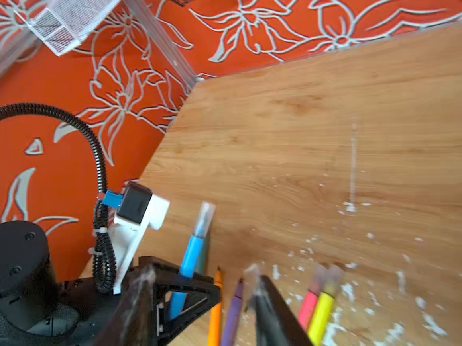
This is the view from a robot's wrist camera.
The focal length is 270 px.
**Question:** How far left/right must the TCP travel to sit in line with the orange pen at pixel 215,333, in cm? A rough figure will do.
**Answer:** 2cm right

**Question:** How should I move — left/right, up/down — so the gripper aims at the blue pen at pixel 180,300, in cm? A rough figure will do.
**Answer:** 2cm left, 17cm down

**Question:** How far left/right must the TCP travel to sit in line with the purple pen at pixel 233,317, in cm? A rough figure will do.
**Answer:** 5cm right

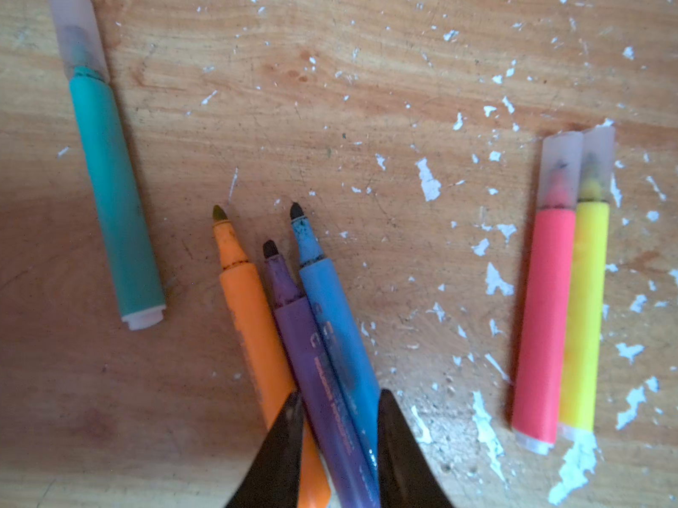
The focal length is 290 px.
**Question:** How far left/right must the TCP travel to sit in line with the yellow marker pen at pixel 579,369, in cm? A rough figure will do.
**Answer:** 11cm right

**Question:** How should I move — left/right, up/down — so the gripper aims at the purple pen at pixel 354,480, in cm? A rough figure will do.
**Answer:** 1cm right, 4cm down

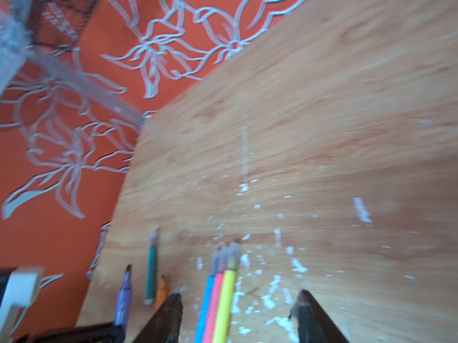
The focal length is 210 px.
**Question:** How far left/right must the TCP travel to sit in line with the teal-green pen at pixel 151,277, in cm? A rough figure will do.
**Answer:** 17cm left

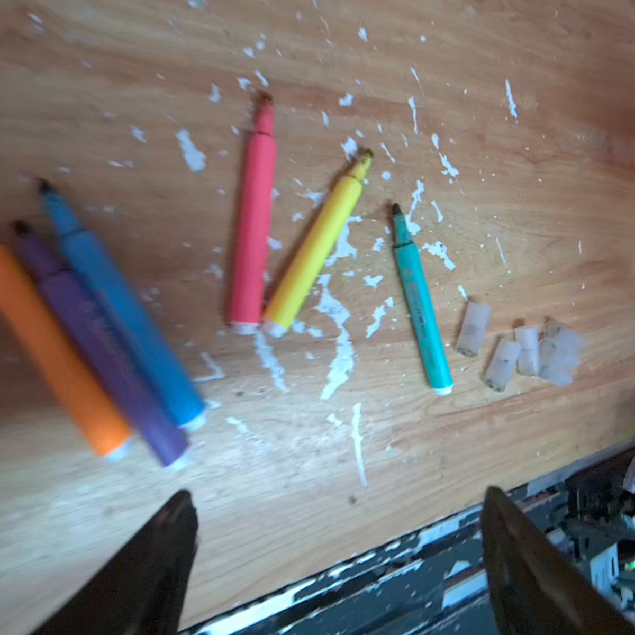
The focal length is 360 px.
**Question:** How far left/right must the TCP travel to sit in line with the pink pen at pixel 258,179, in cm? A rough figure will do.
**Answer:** 4cm left

